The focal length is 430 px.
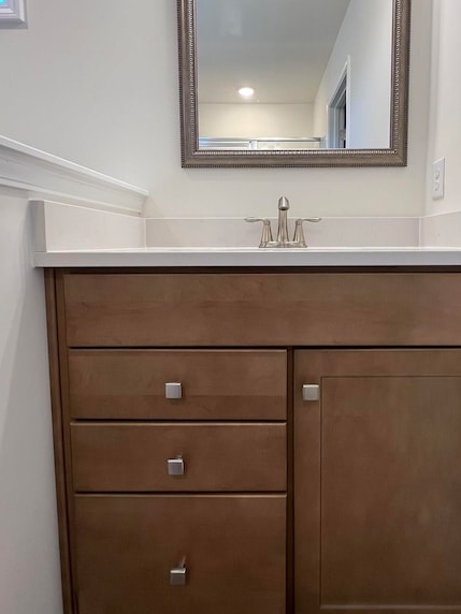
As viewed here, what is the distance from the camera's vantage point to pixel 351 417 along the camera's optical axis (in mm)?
909

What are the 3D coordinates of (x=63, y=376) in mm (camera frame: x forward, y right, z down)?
(949, -344, 141)

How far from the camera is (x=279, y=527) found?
3.13 ft

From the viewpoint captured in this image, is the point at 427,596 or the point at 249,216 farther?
the point at 249,216

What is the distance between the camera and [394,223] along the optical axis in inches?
56.0

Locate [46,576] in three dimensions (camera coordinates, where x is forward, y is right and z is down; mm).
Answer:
(964, -369, 547)

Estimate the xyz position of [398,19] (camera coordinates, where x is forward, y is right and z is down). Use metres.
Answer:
(1.28, 0.55, -0.94)

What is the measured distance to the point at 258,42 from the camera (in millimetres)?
1359

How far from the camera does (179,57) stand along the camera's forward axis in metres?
1.38

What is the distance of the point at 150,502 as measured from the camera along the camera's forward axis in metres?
0.97

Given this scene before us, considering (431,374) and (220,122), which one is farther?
(220,122)

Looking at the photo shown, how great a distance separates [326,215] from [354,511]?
3.03ft

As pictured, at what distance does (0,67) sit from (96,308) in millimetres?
1103

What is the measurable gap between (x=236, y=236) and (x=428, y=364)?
81cm

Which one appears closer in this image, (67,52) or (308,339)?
(308,339)

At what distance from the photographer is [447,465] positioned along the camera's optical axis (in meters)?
0.90

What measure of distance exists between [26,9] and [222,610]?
1830 millimetres

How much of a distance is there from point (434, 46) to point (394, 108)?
0.22 m

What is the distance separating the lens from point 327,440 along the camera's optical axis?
0.92 m

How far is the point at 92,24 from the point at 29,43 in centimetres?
22

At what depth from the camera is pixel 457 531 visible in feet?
3.04
